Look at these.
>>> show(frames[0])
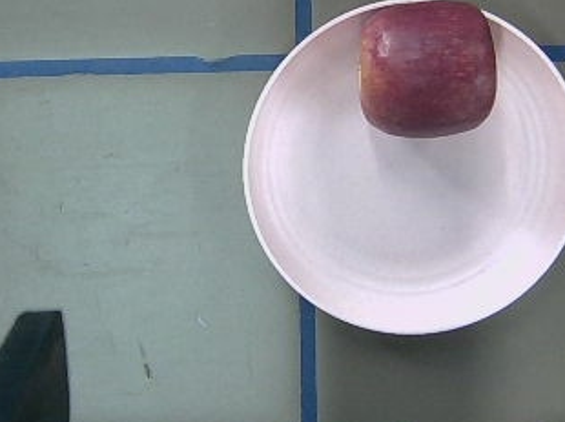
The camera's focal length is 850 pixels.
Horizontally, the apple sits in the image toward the right.
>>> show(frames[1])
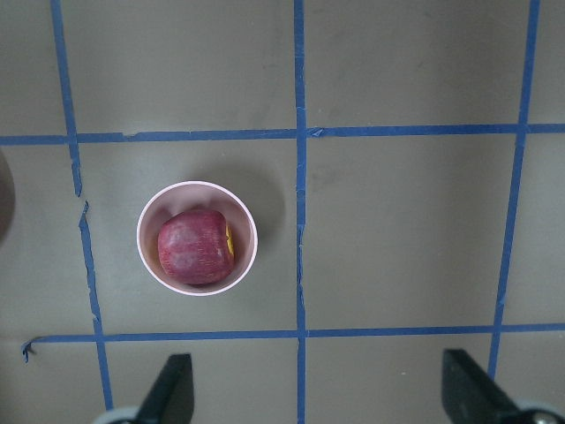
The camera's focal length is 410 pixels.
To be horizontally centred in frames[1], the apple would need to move right.
